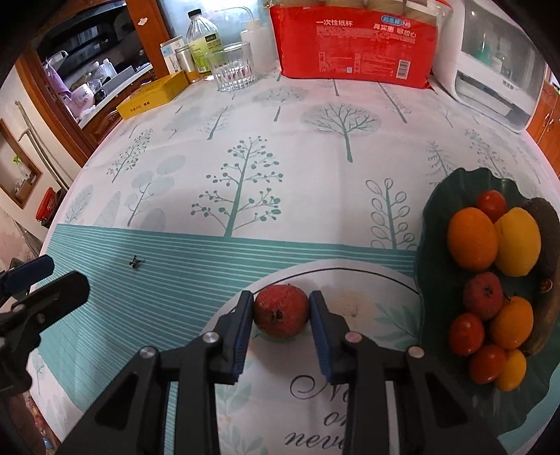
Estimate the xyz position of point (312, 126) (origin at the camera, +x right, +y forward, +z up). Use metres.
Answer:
(0.037, 0.218, 0.131)

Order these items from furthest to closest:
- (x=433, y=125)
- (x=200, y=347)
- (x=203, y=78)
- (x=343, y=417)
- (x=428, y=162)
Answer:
(x=203, y=78) → (x=433, y=125) → (x=428, y=162) → (x=343, y=417) → (x=200, y=347)

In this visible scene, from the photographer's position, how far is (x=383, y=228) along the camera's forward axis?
150 mm

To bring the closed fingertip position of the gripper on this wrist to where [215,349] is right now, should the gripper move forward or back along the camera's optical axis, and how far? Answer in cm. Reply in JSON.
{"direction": "back", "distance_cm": 5.8}

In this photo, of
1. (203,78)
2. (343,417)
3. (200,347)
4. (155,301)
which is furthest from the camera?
(203,78)

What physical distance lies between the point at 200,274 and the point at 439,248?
17.3cm

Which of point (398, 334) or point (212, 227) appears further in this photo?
point (212, 227)

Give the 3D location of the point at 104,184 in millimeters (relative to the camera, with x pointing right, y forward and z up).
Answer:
(-280, 245, 88)

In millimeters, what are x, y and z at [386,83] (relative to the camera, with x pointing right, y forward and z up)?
(191, 272, 284)

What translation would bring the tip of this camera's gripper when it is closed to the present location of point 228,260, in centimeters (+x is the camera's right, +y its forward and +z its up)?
(-4.0, 2.6, 2.2)

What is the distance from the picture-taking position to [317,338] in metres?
0.092

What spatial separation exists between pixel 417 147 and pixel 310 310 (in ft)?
0.690

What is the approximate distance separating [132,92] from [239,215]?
163.4 centimetres

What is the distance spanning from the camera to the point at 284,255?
0.494ft

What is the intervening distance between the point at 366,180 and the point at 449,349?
0.149 meters

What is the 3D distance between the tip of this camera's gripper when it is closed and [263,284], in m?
0.020

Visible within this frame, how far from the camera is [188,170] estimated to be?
212mm

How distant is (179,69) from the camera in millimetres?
371

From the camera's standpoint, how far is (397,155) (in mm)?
183

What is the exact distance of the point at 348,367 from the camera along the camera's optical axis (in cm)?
6.4

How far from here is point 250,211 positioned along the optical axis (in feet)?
0.567

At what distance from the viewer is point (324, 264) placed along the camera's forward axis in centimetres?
14.3

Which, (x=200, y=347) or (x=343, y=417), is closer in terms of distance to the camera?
(x=200, y=347)

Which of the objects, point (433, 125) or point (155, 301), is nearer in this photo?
point (155, 301)

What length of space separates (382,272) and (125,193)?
0.296m

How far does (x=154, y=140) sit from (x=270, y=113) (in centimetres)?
18.7

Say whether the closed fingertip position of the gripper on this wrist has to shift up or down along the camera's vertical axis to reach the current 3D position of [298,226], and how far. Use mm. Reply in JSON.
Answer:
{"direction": "up", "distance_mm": 47}
